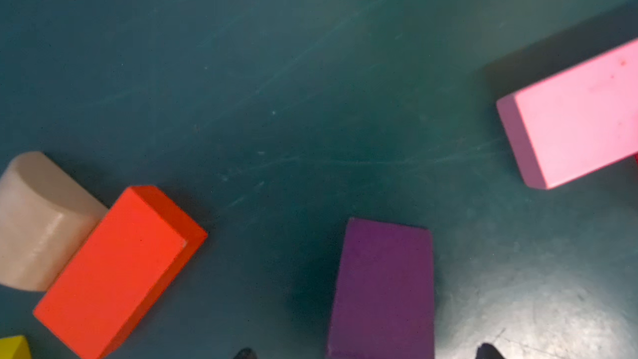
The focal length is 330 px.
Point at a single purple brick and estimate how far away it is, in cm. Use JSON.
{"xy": [382, 306], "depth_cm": 9.4}
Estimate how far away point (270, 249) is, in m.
0.114
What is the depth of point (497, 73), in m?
0.110
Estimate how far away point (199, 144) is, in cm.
11.3
